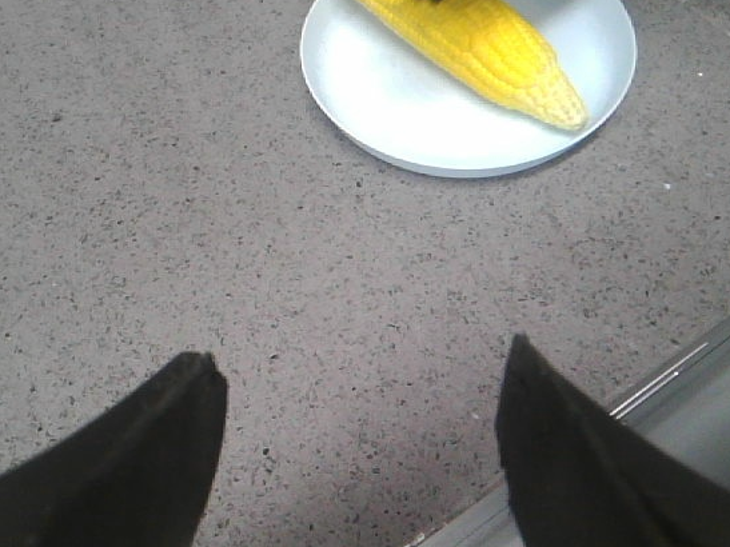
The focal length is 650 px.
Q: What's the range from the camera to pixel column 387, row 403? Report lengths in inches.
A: 11.2 inches.
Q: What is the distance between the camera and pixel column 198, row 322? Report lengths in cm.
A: 30.8 centimetres.
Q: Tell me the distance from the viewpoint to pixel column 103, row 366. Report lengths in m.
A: 0.300 metres.
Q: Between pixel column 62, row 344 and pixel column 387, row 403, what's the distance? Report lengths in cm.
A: 15.4 centimetres.
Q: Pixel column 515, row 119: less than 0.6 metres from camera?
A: Yes.
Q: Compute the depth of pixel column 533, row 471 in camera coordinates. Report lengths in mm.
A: 104 millimetres.
